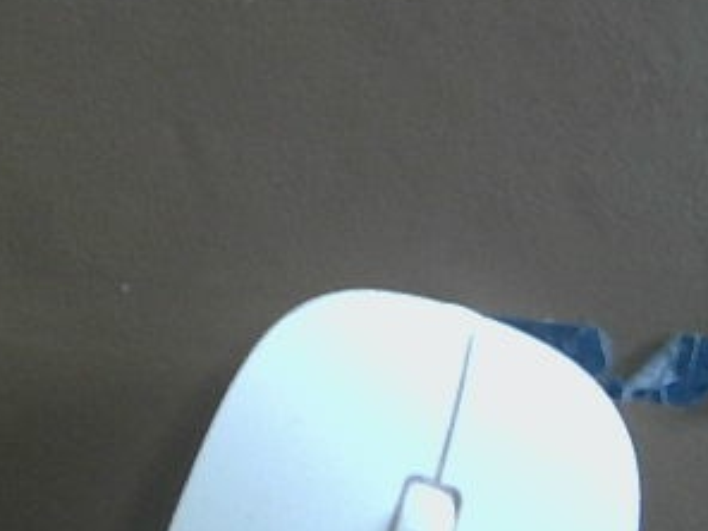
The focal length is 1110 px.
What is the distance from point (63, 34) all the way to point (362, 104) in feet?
0.13

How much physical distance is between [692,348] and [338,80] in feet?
0.20

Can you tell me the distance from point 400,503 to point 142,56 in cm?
6.5

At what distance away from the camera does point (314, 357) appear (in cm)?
13.8

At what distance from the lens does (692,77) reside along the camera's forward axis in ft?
0.50

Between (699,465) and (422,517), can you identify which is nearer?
(422,517)

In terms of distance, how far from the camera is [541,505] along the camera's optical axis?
0.14m

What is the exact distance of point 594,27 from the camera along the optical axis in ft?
0.49

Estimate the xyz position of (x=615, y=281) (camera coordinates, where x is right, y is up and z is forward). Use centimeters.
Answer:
(3.5, -0.2, 15.6)

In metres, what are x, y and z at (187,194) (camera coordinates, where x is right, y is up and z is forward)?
(-0.022, 0.009, 0.149)

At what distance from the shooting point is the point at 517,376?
0.462 feet

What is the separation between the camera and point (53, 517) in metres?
0.15

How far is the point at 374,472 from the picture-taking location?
0.444 feet

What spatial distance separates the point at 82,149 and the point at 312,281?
3.6cm

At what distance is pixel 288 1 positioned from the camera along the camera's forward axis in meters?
0.14

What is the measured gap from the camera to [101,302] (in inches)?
5.91

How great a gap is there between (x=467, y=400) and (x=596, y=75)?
4.7cm

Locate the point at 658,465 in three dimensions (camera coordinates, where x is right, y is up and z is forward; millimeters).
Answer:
(42, -27, 162)
